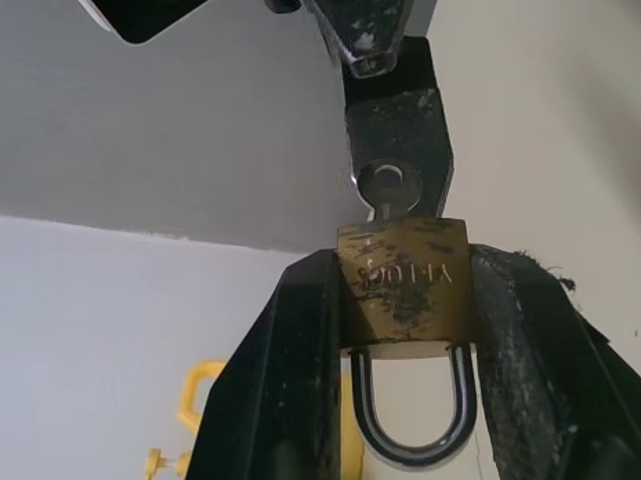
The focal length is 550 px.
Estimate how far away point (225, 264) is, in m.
0.891
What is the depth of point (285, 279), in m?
0.084
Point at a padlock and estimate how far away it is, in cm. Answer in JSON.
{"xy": [405, 264], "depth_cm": 9.2}
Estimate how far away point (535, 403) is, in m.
0.065
